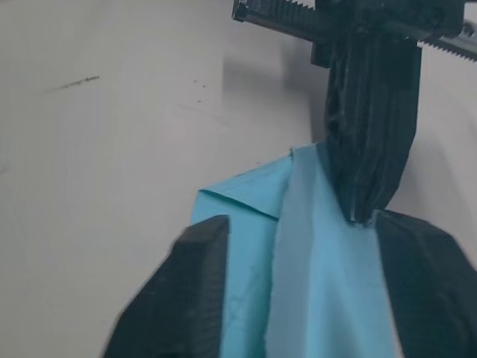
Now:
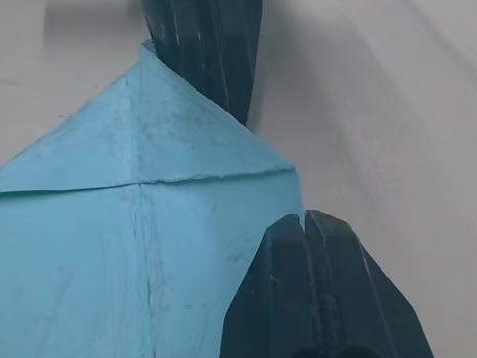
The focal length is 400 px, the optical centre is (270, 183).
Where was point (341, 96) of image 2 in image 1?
[421, 201]
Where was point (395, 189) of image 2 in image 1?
hidden
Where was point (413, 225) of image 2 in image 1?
hidden
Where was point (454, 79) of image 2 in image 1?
out of view
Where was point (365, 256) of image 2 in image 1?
on the gripper
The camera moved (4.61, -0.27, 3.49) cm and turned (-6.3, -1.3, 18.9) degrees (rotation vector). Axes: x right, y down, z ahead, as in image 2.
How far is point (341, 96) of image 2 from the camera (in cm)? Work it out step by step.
Same point in image 1: (421, 201)
Lens distortion: small
With the camera's turn undone = (421, 201) rotated by (6.3, 1.3, -18.9) degrees = (423, 105)
Disparity in x = 423 - 341 = 82 px
Pixels from centre = 423 - 270 = 153 px
Depth = (focal length · move right - pixels from centre · move ahead) / disparity = (400 · 4.61 - 153 · 3.49) / 82 = (1844 - 533.97) / 82 = 1310.03 / 82 = 16.0 cm
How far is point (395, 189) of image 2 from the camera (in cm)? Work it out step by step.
Same point in image 1: hidden, so can't triangulate
Estimated depth ≈ 13.5 cm
